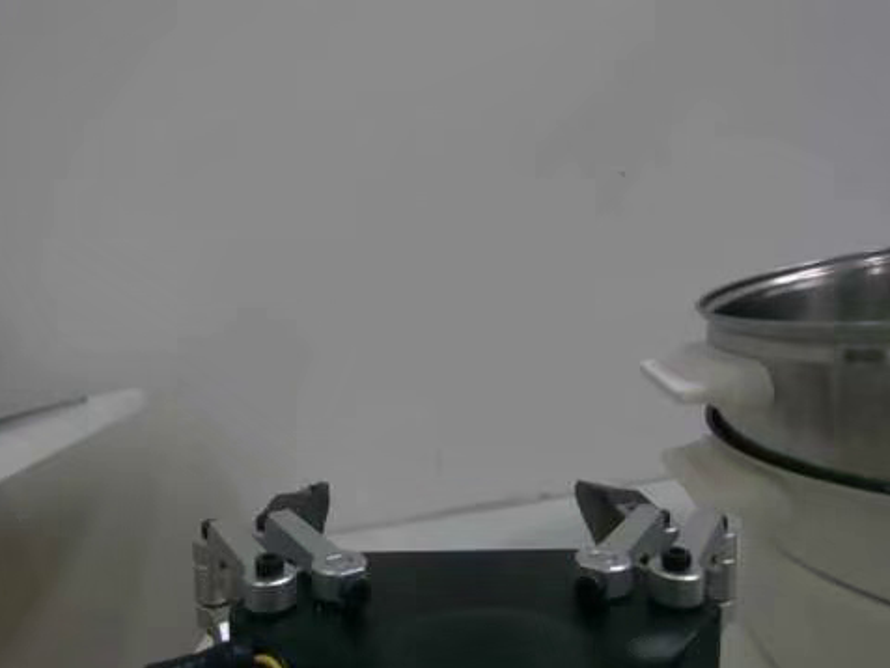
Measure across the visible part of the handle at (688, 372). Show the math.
Real size: about 7.0 cm
Edge pixels: (642, 369), (769, 378)
Size in pixels = sqrt((769 - 642)^2 + (378 - 369)^2) = 127 px
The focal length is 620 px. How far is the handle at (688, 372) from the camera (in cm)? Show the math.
Distance from the camera = focal length * real size / size in pixels = 620 * 7.0 / 127 = 34.2 cm
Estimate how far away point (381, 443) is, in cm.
67.4
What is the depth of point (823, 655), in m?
0.30
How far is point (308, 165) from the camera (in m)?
0.63
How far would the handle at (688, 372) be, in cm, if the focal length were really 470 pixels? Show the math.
Distance from the camera = focal length * real size / size in pixels = 470 * 7.0 / 127 = 25.9 cm
